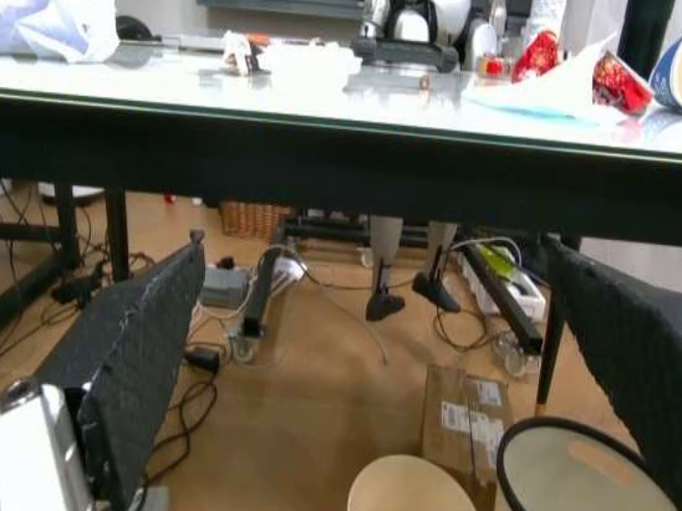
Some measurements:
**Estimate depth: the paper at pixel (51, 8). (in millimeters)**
368mm, roughly.

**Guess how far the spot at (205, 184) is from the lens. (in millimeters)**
I'd estimate 257mm.

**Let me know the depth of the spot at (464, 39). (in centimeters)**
Close to 113.2cm.

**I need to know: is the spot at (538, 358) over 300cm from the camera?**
No

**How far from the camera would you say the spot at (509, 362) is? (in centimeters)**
Its depth is about 145.9cm.

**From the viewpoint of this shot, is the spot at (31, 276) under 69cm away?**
No

